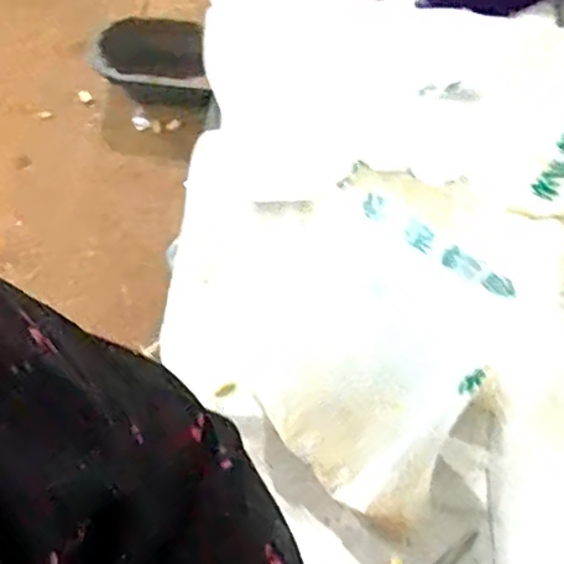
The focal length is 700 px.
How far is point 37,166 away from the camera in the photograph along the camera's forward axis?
4.625 ft

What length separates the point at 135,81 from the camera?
54.92 inches

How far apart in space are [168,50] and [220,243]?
79.7 cm

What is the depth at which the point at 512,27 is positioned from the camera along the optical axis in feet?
2.594

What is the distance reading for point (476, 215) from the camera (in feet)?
2.385

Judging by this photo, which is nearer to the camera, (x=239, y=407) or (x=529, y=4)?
(x=239, y=407)

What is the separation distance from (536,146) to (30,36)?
1131 millimetres

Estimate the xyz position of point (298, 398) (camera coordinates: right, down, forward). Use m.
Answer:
(0.016, 0.111, 0.674)

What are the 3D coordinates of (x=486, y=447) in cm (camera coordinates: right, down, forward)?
(20.1, 16.2, 70.7)

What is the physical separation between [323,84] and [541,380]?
37.8 cm

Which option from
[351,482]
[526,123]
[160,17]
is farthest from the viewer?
[160,17]

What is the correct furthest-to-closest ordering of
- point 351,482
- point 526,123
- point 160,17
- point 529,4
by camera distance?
point 160,17, point 529,4, point 526,123, point 351,482

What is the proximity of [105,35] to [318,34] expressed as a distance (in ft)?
2.475

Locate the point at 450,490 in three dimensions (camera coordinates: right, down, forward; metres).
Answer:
(0.166, 0.205, 0.707)

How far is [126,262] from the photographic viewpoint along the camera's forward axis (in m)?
1.379

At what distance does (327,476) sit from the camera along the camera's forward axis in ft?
2.213

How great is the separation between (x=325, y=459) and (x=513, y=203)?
324mm

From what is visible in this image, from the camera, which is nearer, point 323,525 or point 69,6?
point 323,525

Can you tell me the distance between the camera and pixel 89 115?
1.421 m

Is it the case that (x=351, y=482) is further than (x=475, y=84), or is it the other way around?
(x=475, y=84)

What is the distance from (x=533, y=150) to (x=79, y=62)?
1.003 meters

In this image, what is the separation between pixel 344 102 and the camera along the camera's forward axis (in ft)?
2.449

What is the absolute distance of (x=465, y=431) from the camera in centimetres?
70.8
